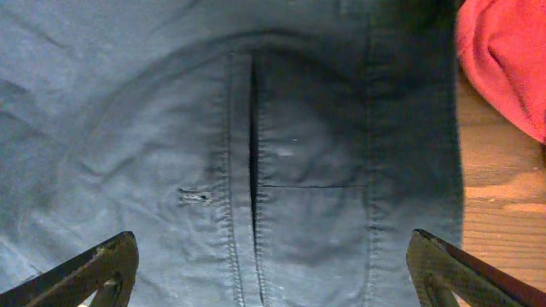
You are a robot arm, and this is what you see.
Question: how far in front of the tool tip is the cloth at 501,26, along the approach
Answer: About 9.9 cm along the axis.

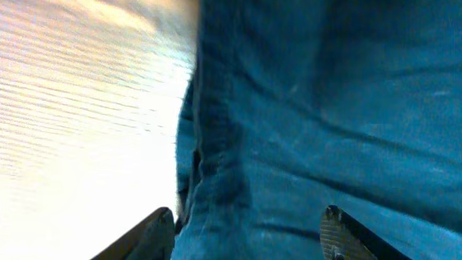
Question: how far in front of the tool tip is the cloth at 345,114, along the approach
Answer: About 4.4 cm along the axis.

